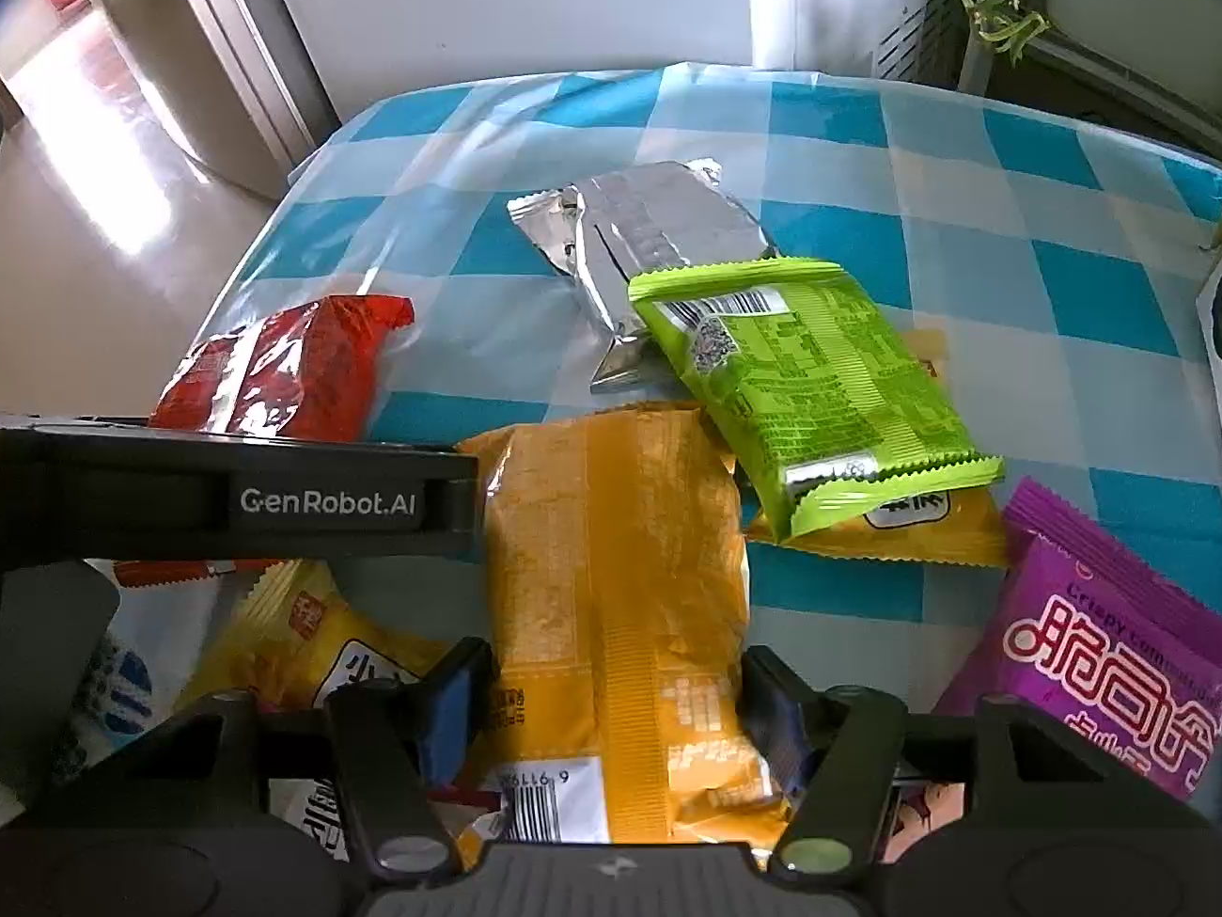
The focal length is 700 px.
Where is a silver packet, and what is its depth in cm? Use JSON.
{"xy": [648, 243], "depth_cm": 20.3}
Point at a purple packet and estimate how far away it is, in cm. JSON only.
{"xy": [1108, 656], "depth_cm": 12.1}
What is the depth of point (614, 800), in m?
0.108
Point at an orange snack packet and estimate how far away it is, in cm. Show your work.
Position in the image: (619, 591)
Edge pixels: (493, 639), (748, 623)
Span in pixels = sqrt((748 - 493)^2 + (639 - 623)^2) = 256 px
True span: about 4.7 cm
Distance = focal length * true span / span in pixels = 700 * 4.7 / 256 = 12.9 cm
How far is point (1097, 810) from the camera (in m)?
0.053
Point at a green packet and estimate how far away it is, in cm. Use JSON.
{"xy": [798, 374], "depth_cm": 15.5}
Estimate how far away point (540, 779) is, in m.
0.111
